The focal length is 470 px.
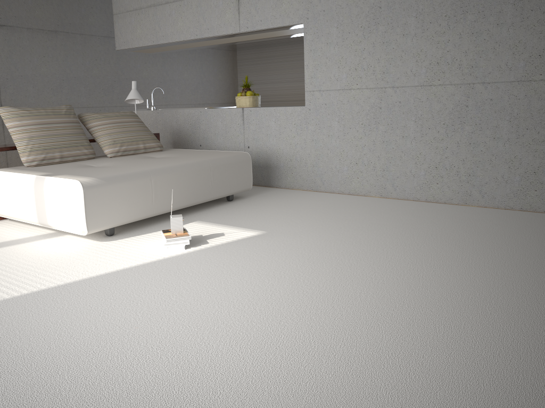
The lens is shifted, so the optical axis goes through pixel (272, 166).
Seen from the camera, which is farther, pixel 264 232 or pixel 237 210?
pixel 237 210

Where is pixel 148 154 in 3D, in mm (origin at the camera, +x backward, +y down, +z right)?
(-5419, -134, -1425)

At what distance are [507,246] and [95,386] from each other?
9.22 feet

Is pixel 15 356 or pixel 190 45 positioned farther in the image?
pixel 190 45

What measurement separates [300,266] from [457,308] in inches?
40.2

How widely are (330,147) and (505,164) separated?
1834 millimetres

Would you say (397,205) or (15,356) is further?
(397,205)

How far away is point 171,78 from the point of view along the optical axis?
9.55 m

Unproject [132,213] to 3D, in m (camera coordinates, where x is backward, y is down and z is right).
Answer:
(-4.01, 0.40, -1.19)

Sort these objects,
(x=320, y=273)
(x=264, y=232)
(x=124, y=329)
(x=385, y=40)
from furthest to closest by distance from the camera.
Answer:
(x=385, y=40)
(x=264, y=232)
(x=320, y=273)
(x=124, y=329)

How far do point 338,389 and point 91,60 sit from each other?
25.0 ft

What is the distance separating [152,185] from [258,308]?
2055 mm

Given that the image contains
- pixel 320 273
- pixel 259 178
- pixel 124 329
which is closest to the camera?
pixel 124 329

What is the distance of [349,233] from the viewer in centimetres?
379

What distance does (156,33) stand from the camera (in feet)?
22.4

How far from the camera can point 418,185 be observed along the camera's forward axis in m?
4.89

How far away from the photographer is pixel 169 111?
271 inches

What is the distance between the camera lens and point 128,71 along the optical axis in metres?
8.68

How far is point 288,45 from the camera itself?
10.3 m

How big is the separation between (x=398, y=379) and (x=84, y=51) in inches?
301

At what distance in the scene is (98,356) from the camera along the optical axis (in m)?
2.04

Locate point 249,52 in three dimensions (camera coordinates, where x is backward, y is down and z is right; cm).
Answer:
(-1096, -266, -53)

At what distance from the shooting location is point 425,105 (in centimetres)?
474
